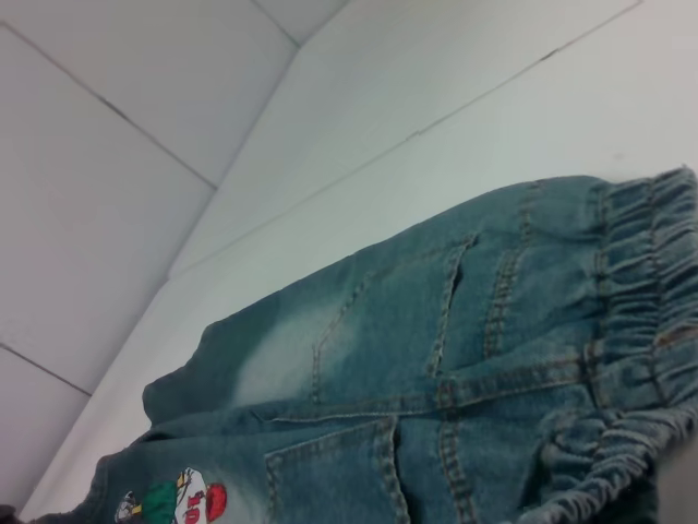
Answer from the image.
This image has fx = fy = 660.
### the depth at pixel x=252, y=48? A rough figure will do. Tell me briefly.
The photo places pixel x=252, y=48 at a depth of 48 in.

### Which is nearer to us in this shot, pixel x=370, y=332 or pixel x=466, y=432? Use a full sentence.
Of pixel x=370, y=332 and pixel x=466, y=432, the camera is closer to pixel x=466, y=432.

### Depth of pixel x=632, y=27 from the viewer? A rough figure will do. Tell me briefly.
Pixel x=632, y=27 lies at roughly 17 in from the camera.

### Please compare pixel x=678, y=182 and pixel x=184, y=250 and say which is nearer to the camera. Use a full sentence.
Comparing pixel x=678, y=182 with pixel x=184, y=250, the nearer to the camera is pixel x=678, y=182.

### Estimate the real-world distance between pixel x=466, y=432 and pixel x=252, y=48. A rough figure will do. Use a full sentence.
Measured point to point, pixel x=466, y=432 and pixel x=252, y=48 are 42 in apart.

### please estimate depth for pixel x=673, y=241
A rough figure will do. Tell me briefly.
Pixel x=673, y=241 has a depth from the camera of 11 in.

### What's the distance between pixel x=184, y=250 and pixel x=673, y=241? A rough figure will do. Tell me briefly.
The estimated distance from pixel x=673, y=241 to pixel x=184, y=250 is 33 in.

